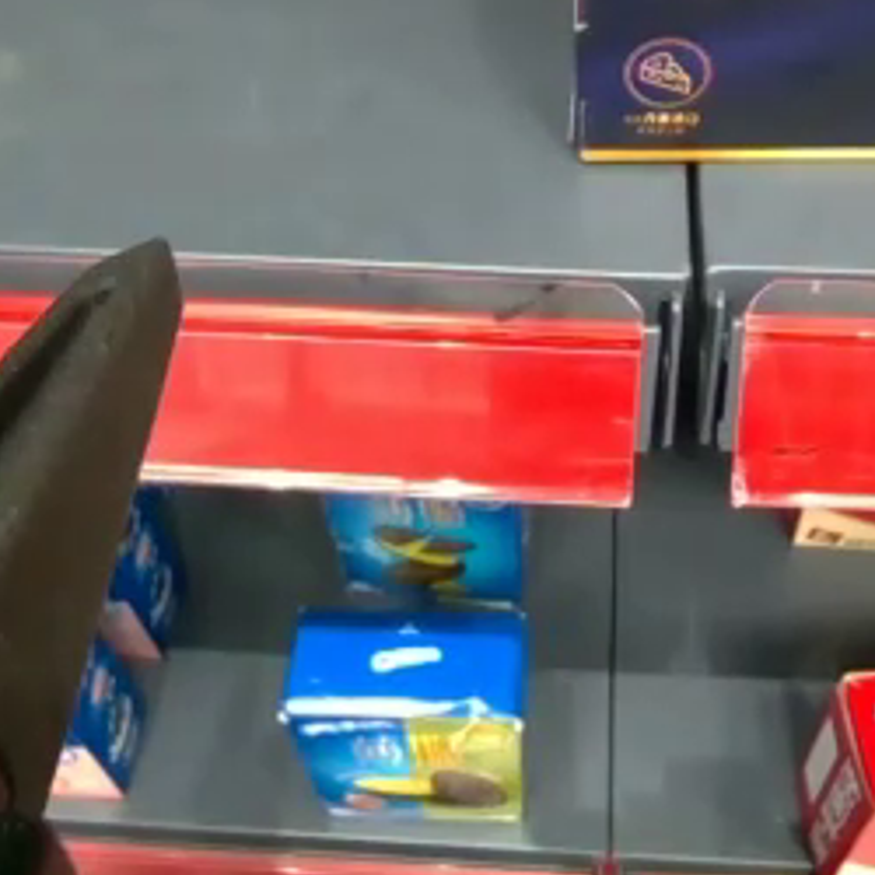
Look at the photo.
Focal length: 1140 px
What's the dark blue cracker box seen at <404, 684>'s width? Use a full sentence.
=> The real width of the dark blue cracker box seen at <404, 684> is roughly 9.6 cm.
